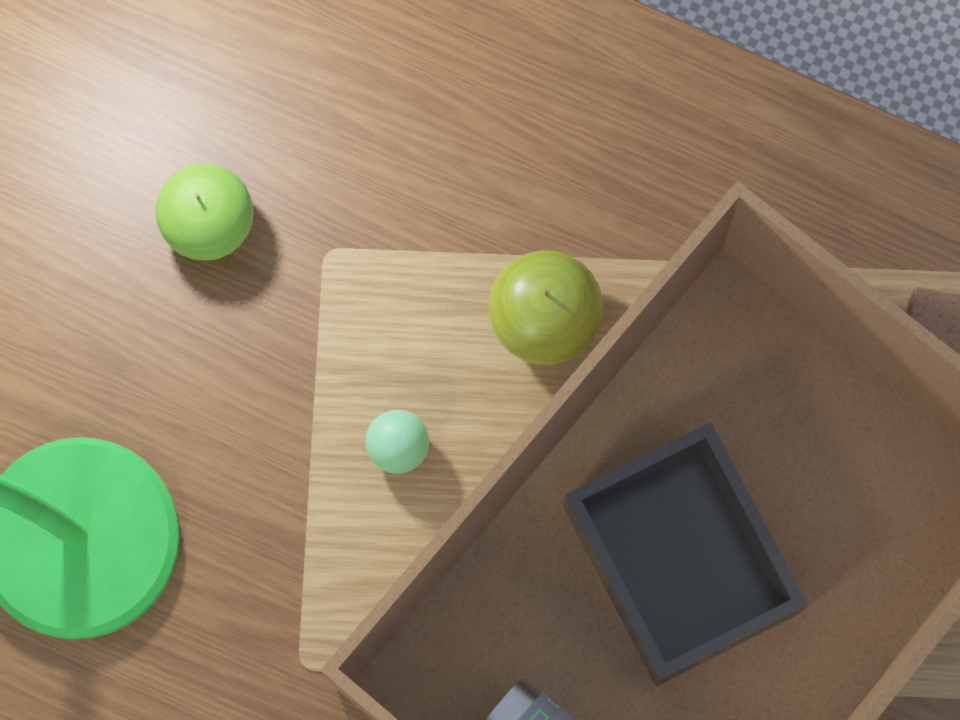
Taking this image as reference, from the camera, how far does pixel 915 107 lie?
7.762 feet

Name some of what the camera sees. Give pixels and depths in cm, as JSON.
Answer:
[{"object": "ball", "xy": [397, 441], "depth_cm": 147.9}]

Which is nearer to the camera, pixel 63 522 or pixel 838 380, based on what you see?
pixel 63 522

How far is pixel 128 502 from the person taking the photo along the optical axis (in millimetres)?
1496

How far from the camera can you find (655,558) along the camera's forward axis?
149.4cm

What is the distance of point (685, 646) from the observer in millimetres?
1482

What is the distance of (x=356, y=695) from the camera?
136.5 centimetres

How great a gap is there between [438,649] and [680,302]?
270 mm

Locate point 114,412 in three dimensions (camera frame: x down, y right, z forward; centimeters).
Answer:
(3.3, -23.3, 152.7)

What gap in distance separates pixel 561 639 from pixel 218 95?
421mm

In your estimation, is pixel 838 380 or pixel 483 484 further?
pixel 838 380

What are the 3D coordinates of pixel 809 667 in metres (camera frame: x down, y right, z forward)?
(0.190, 0.204, 1.481)

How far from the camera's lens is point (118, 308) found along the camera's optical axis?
5.060ft

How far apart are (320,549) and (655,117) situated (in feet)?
1.169

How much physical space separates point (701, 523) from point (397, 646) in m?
0.205

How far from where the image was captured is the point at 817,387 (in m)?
1.520

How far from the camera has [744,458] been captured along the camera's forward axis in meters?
1.510
